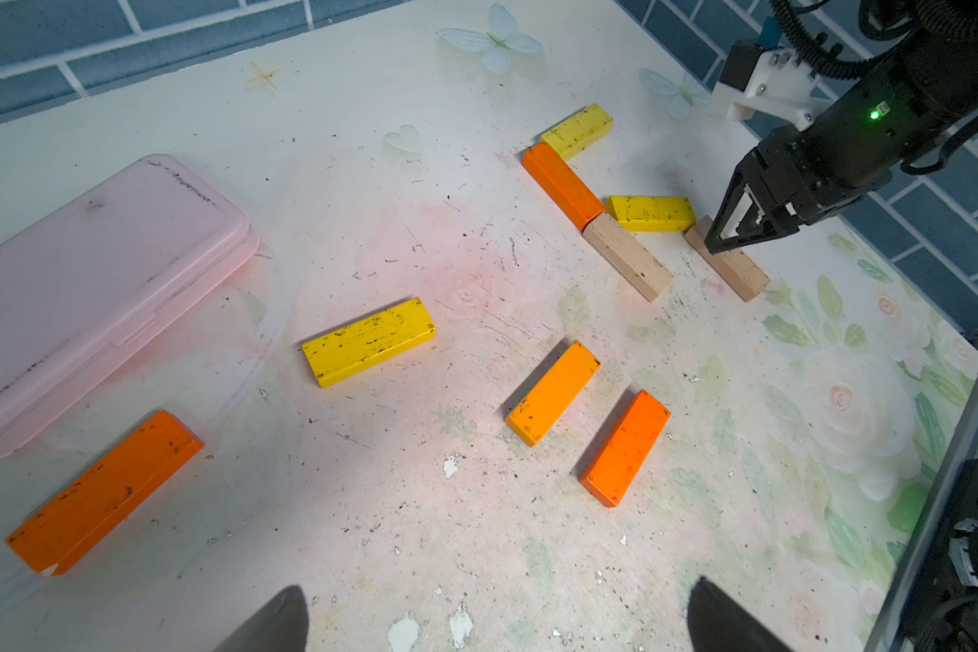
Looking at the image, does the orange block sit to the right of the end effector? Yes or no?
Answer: no
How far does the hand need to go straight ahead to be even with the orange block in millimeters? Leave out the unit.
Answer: 102
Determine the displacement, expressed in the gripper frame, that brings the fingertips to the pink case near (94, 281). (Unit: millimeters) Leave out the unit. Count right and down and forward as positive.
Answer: [-244, -26, 170]
